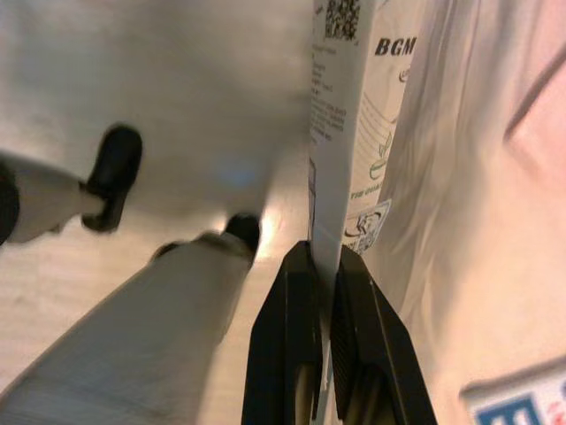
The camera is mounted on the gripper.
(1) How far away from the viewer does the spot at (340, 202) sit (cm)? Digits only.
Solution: 7.8
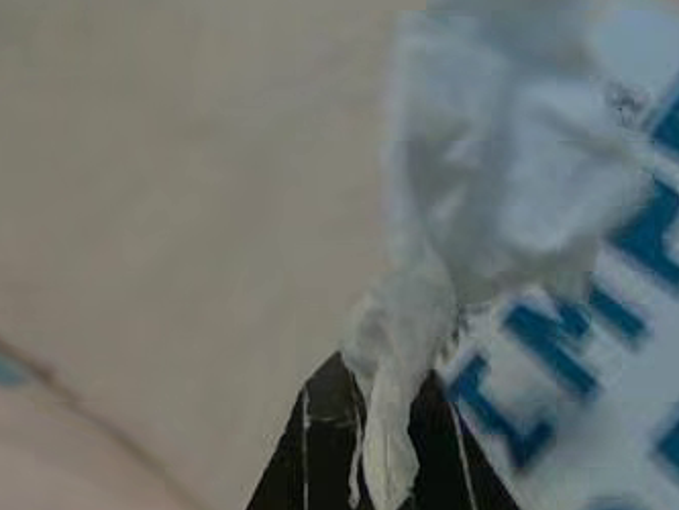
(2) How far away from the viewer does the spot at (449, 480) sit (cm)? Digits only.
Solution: 8.0
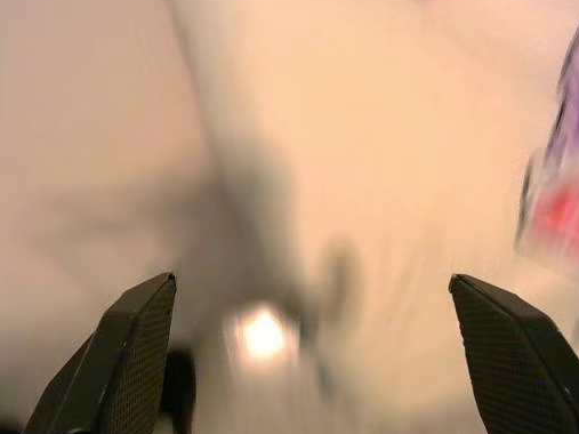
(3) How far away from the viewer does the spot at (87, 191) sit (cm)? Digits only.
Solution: 25.6
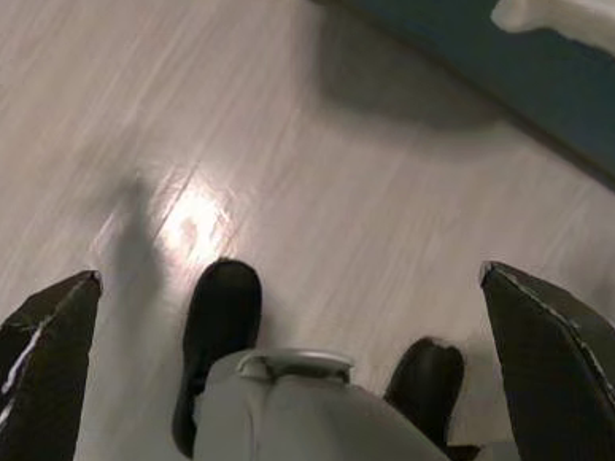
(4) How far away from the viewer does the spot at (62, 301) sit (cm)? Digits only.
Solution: 9.4
